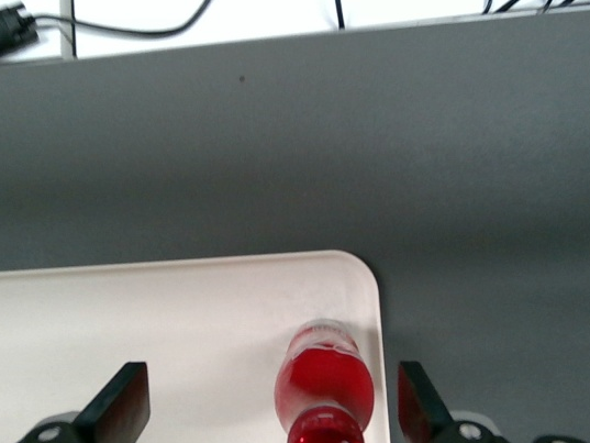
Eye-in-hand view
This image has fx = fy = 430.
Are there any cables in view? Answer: Yes, along the top.
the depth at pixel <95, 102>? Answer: about 35.6 centimetres
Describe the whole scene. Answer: A pale tray with rounded corners rests on a plain grey surface, and a clear bottle holding something red is near its right edge. Two dark gripper fingers reach in from the bottom of the view. Black cables cross a bright white area along the top.
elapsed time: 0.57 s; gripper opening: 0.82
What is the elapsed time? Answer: 0.57 s
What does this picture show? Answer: It shows a robot gripper's view of a red bottle at the edge of a cream tray on a grey surface.
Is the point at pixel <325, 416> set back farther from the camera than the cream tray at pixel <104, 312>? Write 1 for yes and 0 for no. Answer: 0
